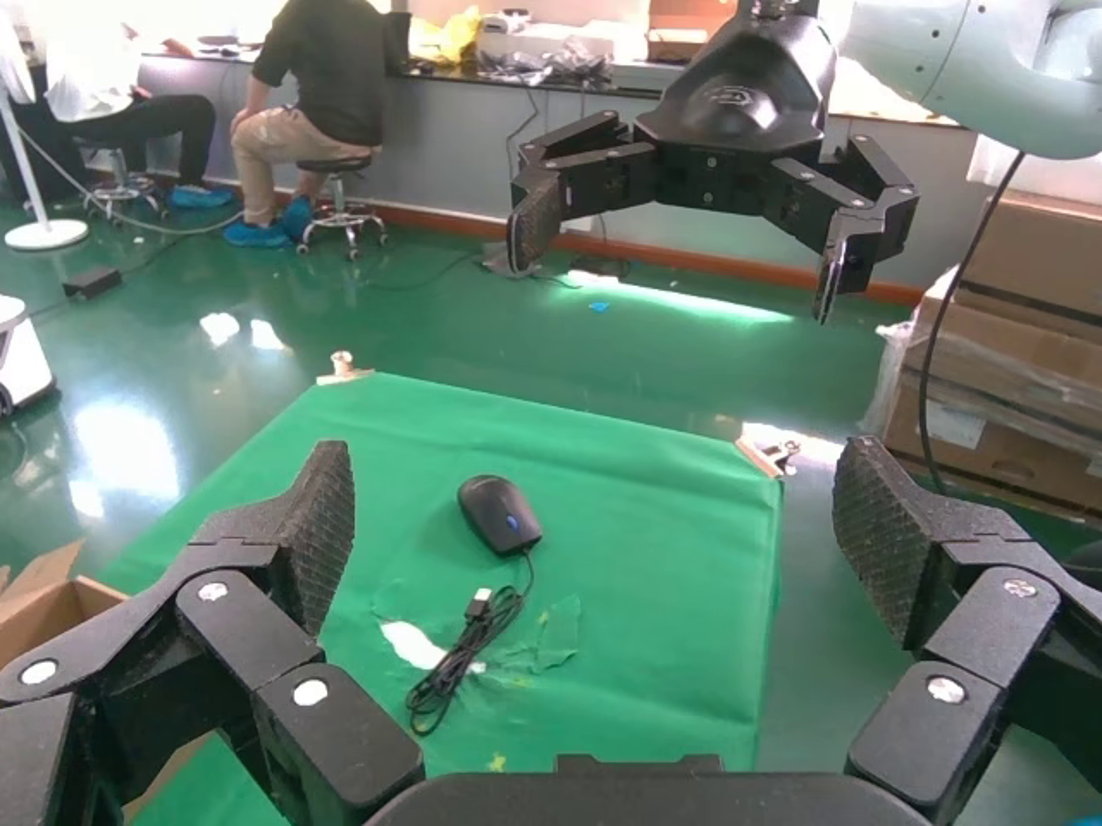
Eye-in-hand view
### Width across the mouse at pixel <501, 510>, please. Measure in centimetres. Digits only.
5.9

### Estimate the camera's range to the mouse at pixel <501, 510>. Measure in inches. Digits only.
27.9

